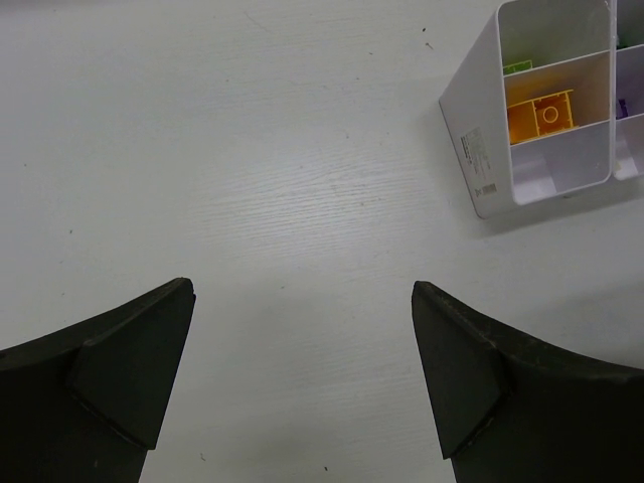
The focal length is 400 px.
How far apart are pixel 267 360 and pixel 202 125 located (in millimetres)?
249

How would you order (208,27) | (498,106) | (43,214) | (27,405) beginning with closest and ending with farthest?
(27,405)
(498,106)
(43,214)
(208,27)

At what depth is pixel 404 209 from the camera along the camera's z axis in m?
0.41

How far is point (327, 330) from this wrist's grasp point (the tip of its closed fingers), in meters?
0.25

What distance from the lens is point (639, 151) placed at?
1.342 ft

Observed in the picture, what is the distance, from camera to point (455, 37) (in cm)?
43.5

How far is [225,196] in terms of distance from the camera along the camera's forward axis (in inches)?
15.82

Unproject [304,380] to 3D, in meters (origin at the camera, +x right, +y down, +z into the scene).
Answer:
(-0.010, 0.131, 0.380)

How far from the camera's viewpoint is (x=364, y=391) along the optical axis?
1.250 ft

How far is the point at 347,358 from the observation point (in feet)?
1.26

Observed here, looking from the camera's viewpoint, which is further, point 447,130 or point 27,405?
point 447,130

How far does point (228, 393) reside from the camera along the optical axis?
37.6 centimetres

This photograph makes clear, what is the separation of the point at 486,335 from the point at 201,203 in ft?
1.15

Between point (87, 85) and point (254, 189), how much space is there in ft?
0.69

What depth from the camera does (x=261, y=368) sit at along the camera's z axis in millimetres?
381

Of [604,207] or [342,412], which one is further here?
[604,207]

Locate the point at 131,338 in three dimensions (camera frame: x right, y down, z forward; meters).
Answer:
(-0.048, 0.024, 0.102)

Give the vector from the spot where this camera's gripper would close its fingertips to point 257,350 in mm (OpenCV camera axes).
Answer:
(-50, 85, 233)

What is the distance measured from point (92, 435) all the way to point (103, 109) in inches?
16.21

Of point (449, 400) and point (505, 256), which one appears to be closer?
point (449, 400)

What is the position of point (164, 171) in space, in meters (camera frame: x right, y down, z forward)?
(-0.154, -0.076, 0.403)

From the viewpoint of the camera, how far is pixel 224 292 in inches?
15.31

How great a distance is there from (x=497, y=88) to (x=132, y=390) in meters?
0.33

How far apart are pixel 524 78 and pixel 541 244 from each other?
17.5cm

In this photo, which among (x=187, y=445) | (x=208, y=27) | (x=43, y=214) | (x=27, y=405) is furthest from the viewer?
(x=208, y=27)

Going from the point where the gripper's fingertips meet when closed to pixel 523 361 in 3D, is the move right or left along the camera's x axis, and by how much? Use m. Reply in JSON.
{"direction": "right", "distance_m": 0.044}

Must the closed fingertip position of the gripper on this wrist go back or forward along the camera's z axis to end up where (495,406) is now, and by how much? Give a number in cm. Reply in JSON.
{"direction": "back", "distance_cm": 7.0}
